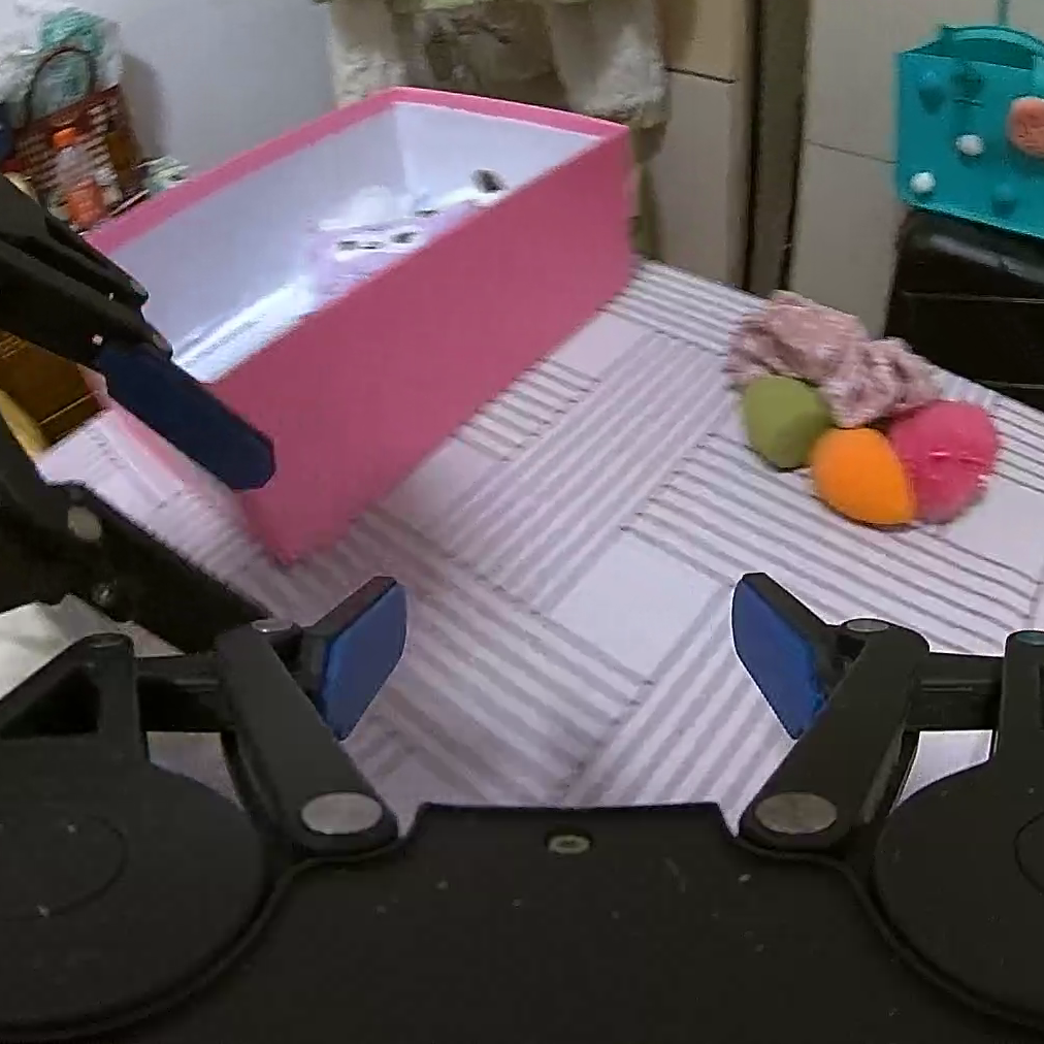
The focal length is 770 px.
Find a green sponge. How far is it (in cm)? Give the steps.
Pixel: (783, 414)
Endpoints: (757, 452), (804, 383)
Apparent span = sqrt((804 - 757)^2 + (452 - 383)^2) = 83 px
Real span: about 3.9 cm
Depth = focal length * real span / apparent span = 770 * 3.9 / 83 = 36.2 cm
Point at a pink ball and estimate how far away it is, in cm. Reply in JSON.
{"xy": [943, 446], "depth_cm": 31.1}
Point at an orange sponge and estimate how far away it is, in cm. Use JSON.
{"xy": [857, 475], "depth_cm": 31.1}
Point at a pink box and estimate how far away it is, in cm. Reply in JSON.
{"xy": [359, 381], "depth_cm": 31.7}
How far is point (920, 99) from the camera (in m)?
0.735
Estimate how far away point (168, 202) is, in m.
0.398
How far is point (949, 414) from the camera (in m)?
0.320
